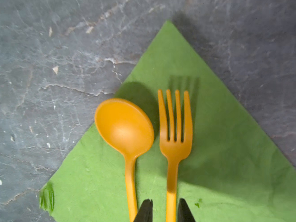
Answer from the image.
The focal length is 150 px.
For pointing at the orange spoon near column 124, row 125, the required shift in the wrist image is up.
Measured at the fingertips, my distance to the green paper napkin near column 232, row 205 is 5.1 centimeters.
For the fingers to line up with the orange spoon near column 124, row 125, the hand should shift 2.5 centimeters to the left.
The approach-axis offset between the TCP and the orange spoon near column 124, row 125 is 2.8 centimeters.
